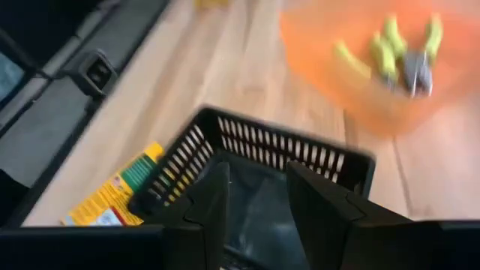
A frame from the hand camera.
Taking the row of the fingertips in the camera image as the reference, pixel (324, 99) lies above it.
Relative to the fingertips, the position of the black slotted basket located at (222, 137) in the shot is higher.
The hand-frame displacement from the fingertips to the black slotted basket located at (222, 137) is 0.028 m to the left, 0.034 m down and 0.136 m forward.
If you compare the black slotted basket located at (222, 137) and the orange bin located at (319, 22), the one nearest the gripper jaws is the black slotted basket.
